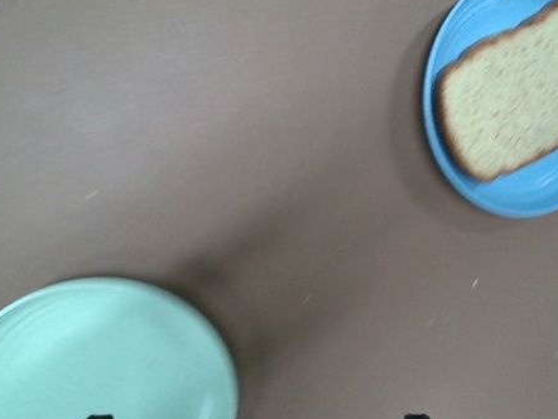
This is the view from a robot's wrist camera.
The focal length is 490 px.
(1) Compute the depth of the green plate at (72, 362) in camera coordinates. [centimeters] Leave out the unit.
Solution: 35.6
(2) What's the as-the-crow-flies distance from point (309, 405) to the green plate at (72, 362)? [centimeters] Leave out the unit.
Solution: 19.6
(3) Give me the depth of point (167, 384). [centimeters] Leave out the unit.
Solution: 37.2
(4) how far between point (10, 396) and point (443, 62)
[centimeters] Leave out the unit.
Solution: 41.7
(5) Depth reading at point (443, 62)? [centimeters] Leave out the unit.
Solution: 39.9
